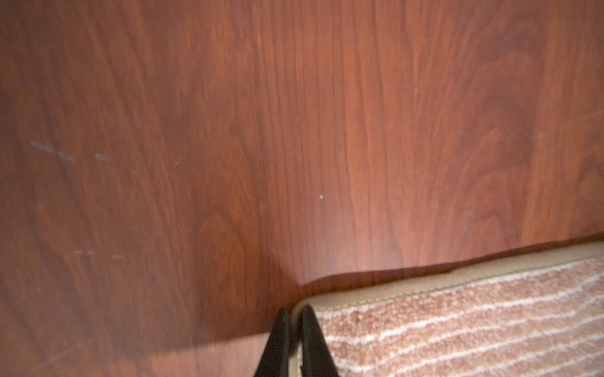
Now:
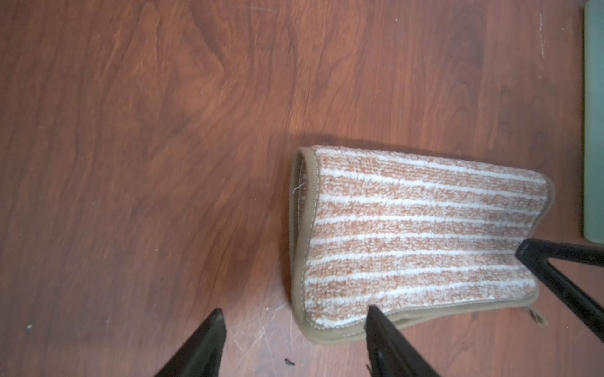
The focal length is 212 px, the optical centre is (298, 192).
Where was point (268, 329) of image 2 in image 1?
out of view
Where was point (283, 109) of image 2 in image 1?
out of view
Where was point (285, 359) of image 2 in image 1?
out of view
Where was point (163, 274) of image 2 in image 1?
out of view
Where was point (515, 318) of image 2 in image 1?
out of view
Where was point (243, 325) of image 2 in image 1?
out of view
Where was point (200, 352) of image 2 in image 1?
on the gripper
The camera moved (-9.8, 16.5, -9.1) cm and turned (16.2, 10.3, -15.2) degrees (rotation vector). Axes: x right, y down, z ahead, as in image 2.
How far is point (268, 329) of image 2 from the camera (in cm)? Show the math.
Match in image 1: out of view, so can't triangulate
Depth by eye ~ 13.1 cm
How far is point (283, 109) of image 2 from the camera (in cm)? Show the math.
Match in image 1: out of view, so can't triangulate
Depth by eye ~ 14.1 cm
